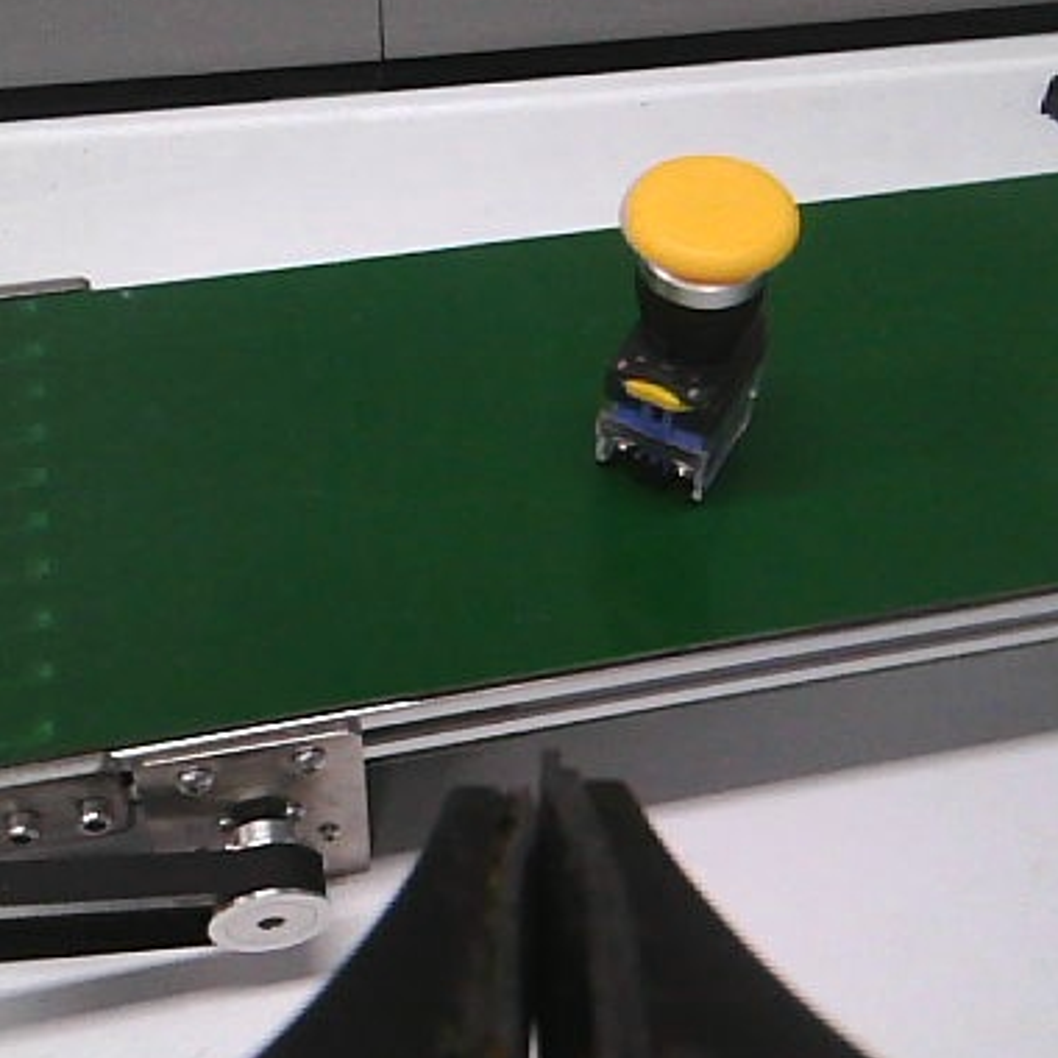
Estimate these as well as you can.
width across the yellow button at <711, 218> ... 1.4 inches
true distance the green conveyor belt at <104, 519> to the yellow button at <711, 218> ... 6.3 inches
